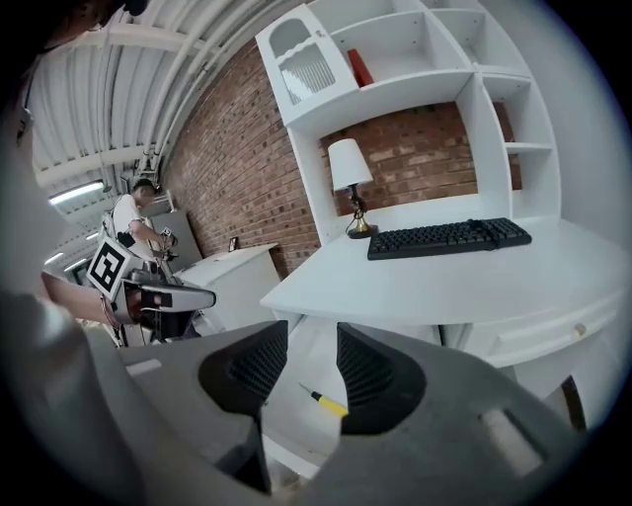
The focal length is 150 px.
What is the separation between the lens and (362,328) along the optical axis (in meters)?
0.083

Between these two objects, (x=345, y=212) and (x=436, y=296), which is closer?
(x=436, y=296)

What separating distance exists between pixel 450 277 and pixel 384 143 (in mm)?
687

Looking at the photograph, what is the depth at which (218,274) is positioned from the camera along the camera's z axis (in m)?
0.748

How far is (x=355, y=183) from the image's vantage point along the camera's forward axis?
0.493m

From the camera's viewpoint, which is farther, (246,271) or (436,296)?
(246,271)

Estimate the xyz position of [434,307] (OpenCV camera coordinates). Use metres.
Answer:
(0.174, 0.082, 0.172)

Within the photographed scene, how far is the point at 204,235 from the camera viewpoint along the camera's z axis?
176.0 centimetres

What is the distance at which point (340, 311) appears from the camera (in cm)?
23.1

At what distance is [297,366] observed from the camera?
0.330 m

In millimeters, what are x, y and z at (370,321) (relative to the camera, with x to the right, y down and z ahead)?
(88, 107, 205)

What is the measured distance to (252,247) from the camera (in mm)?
1280

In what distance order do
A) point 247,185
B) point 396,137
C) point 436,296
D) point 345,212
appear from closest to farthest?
point 436,296 → point 396,137 → point 345,212 → point 247,185

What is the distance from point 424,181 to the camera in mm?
574

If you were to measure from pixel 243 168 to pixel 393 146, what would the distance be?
105.4cm

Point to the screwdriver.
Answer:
(332, 402)

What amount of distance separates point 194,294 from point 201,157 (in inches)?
71.52

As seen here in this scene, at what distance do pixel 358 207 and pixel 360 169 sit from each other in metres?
0.150
